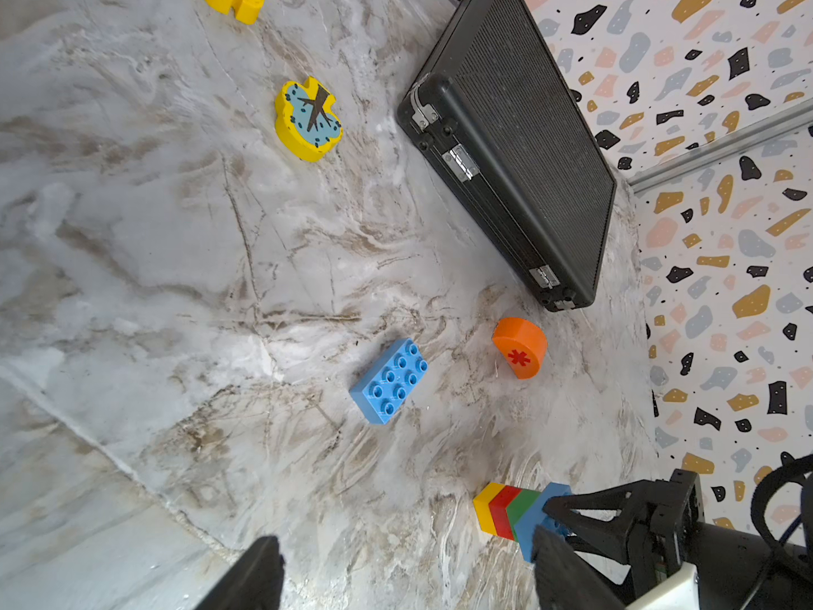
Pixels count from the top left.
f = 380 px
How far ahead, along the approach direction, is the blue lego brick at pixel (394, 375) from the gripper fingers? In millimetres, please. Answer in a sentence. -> To be level with the blue lego brick at pixel (394, 375), the gripper must still advance 184 millimeters.
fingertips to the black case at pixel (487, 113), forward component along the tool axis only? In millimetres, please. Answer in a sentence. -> Counting only the direction the gripper points, the black case at pixel (487, 113) is ahead of the jaw tips by 331 millimeters.
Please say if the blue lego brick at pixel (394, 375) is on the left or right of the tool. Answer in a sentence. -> From the hand's current position, the blue lego brick at pixel (394, 375) is to the left.
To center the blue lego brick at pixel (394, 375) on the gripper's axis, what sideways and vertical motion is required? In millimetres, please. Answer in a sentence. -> To center the blue lego brick at pixel (394, 375) on the tool axis, the gripper moves 11 millimeters to the left and 67 millimeters down.
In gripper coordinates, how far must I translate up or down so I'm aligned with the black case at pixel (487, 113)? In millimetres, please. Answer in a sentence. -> The gripper's vertical error to the black case at pixel (487, 113), expressed in its own frame, is 103 millimeters up.
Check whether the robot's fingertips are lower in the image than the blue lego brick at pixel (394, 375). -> Yes.
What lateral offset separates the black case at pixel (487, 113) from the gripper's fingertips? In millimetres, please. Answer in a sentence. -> The off-center distance of the black case at pixel (487, 113) from the gripper centerline is 73 millimeters to the right.
